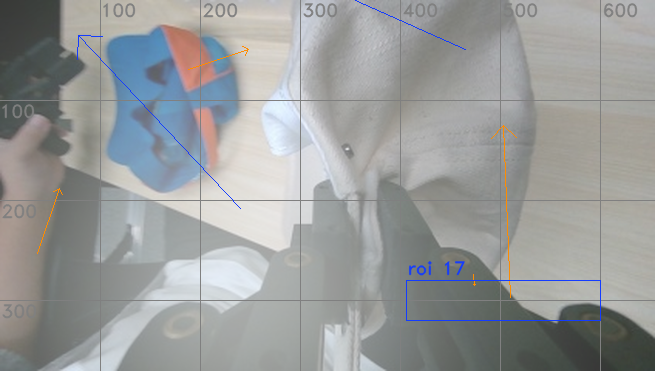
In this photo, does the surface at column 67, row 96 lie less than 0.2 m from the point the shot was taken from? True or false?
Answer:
False
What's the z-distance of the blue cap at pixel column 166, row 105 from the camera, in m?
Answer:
0.375 m
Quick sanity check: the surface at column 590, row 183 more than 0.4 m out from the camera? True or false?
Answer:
False
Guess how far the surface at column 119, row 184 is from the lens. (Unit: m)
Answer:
0.492 m
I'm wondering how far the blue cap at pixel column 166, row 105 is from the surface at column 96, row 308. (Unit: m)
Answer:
0.384 m
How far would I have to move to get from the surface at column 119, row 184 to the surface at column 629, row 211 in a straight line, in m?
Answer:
0.578 m
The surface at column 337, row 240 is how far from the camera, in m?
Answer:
0.078 m
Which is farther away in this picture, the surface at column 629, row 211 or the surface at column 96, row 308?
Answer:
The surface at column 96, row 308
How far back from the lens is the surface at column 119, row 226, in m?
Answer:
1.492 m
